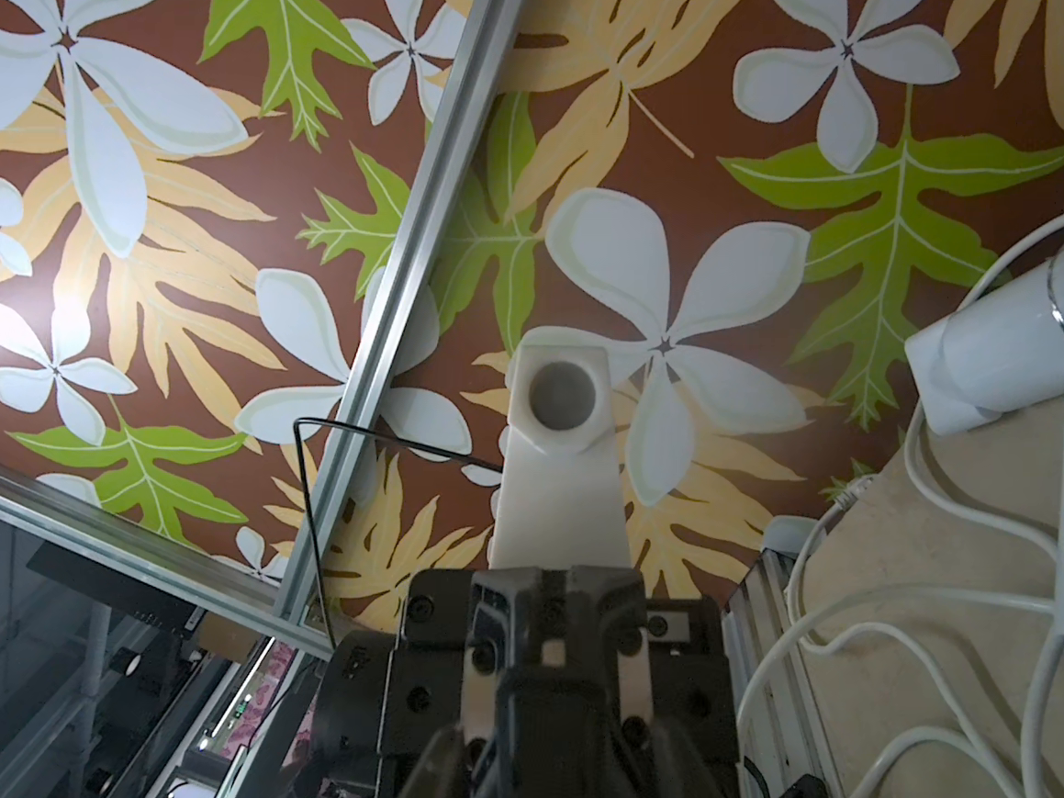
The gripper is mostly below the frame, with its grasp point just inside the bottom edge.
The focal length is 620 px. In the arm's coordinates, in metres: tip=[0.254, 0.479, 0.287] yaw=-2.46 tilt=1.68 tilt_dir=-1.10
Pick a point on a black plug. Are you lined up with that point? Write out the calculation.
Black plug: pixel (551, 774)
Going straight down, the gripper lands at: (552, 761)
Gap right in the image ≈ -0.001 m
Gap up in the image ≈ -0.002 m
Image right, in the arm's axes = (cos(yaw), sin(yaw)) = (cos(-2.46), sin(-2.46)) = (-0.777, -0.630)
Image up, in the arm's axes = (-sin(yaw), cos(yaw)) = (0.630, -0.777)
Move = gap right * image right + gap up * image up = -0.001 * (-0.777, -0.630) + (-0.002) * (0.630, -0.777) = (0.000, 0.002) m
Target = tip + move = (0.254, 0.479) + (0.000, 0.002) = (0.254, 0.481) m
Distance to move = sqrt(0.000^2 + 0.002^2) = 0.002 m
Lined up (within 0.02 m)? 0.002 < 0.02, so yes
